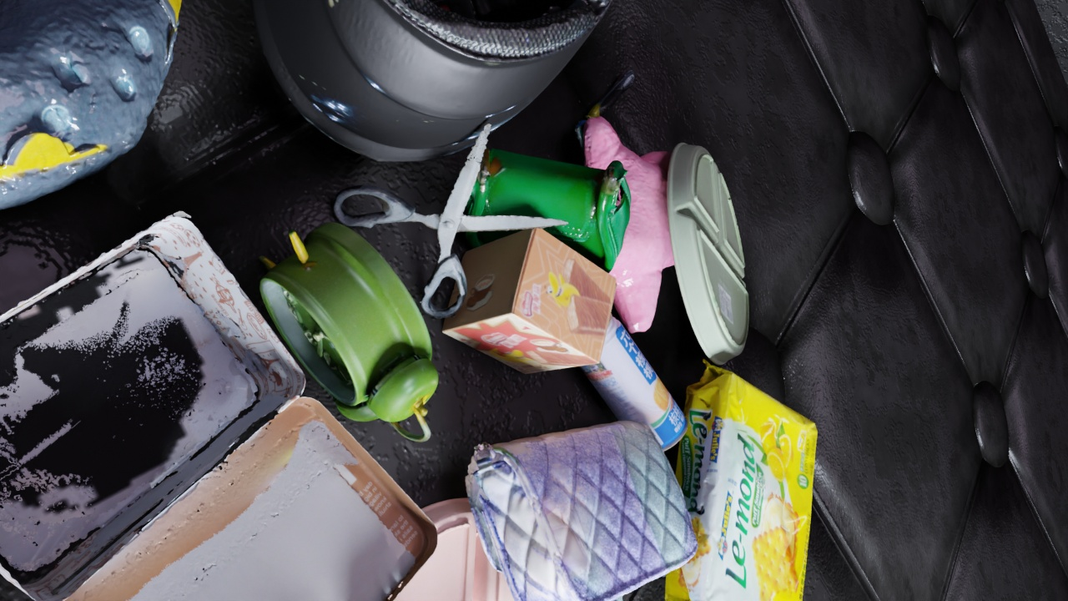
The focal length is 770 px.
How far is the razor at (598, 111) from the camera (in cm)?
77.4
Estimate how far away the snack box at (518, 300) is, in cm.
61.7
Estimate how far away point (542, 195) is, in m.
0.58
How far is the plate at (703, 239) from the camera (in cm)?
77.8
